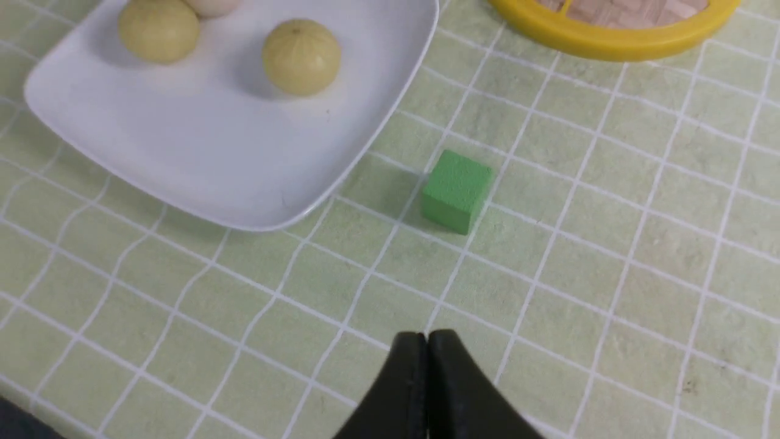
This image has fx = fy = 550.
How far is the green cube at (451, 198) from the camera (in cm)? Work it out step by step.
Real size: about 4.7 cm
Edge pixels: (440, 224), (470, 159)
Apparent size = sqrt((470 - 440)^2 + (224 - 159)^2) = 72 px
Depth = focal length * real size / apparent size = 550 * 4.7 / 72 = 35.9 cm
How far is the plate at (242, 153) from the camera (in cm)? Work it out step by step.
Real size: about 24.4 cm
Edge pixels: (37, 115), (389, 115)
Apparent size = 389 - 37 = 352 px
Depth = focal length * real size / apparent size = 550 * 24.4 / 352 = 38.1 cm
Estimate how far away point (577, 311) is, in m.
0.344
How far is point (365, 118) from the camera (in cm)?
39.6
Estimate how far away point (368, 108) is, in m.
0.400
